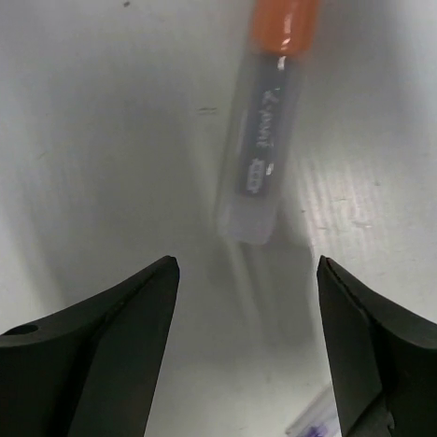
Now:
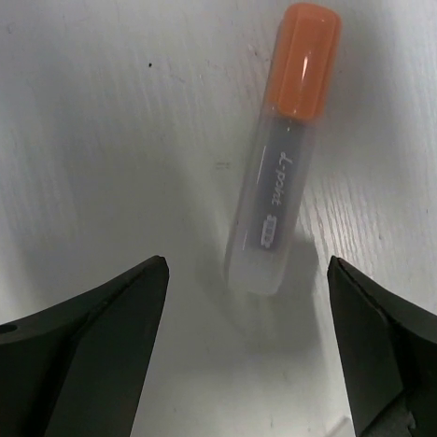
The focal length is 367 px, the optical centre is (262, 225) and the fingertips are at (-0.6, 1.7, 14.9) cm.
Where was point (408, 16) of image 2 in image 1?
out of view
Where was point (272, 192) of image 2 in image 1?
[256, 134]
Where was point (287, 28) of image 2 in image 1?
out of view
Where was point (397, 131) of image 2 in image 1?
[392, 67]
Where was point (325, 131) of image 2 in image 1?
[314, 67]
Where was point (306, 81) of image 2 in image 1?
[291, 10]
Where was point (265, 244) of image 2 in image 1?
[252, 189]
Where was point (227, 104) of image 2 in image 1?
[209, 42]
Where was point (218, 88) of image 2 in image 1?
[199, 24]
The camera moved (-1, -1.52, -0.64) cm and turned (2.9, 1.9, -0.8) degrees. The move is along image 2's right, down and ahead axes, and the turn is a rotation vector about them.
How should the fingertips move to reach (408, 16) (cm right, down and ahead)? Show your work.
Same point in image 1: out of view, so can't triangulate
Depth ≈ 15.4 cm
Right of the camera = (x - centre x) * depth / focal length = (408 - 262) * 15.4 / 367 = 6.1 cm
Down from the camera = (y - centre y) * depth / focal length = (16 - 225) * 15.4 / 367 = -8.8 cm
Offset = (right, down, depth) - fingertips = (6.1, -8.8, 15.4) - (-0.6, 1.7, 14.9) = (6.7, -10.5, 0.5) cm
Is that point where the fingertips would close? no
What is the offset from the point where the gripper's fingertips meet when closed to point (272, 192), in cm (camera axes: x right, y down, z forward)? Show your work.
Same point in image 1: (256, 134)
Lens distortion: small
With the camera's turn undone = (256, 134) rotated by (-2.9, -1.9, 0.8) degrees = (245, 153)
Parallax in y = 153 - 192 = -39 px
Pixels from centre = 153 - 225 = -72 px
Depth = (focal length * move down - pixels from centre * move ahead) / parallax = (367 * (-1.52) - (-72) * (-0.64)) / (-39) = (-557.84 - 46.08) / (-39) = -603.92 / (-39) = 15.5 cm
Right of the camera = (x - centre x) * depth / focal length = (272 - 262) * 15.5 / 367 = 0.4 cm
Down from the camera = (y - centre y) * depth / focal length = (192 - 225) * 15.5 / 367 = -1.4 cm
Offset = (right, down, depth) - fingertips = (0.4, -1.4, 15.5) - (-0.6, 1.7, 14.9) = (1.0, -3.1, 0.6) cm
Is that point where the fingertips would close? no
